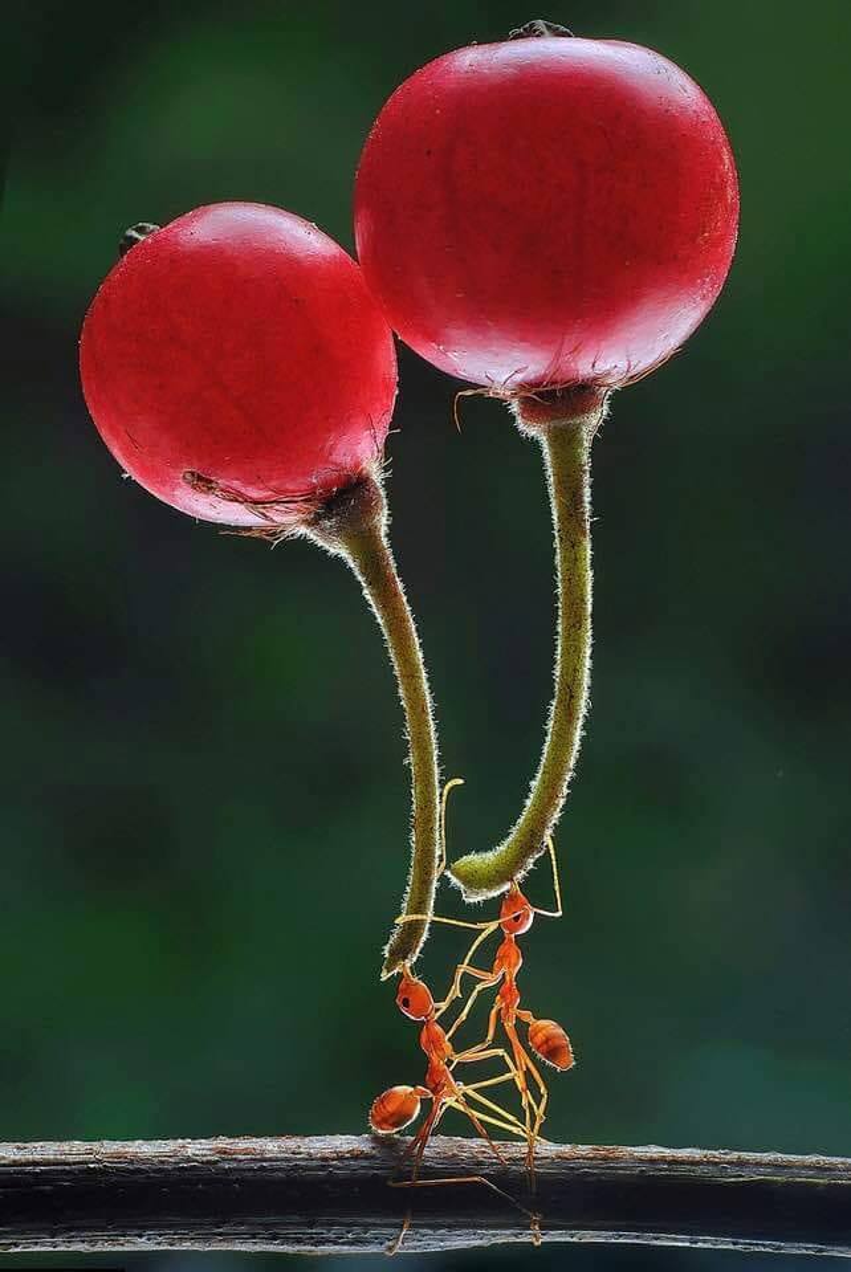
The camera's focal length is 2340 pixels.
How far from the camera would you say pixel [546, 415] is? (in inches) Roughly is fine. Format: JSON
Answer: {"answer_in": 3}
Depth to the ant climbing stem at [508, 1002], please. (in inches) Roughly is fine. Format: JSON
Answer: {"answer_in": 4}
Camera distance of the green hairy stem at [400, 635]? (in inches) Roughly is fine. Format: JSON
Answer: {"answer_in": 3}
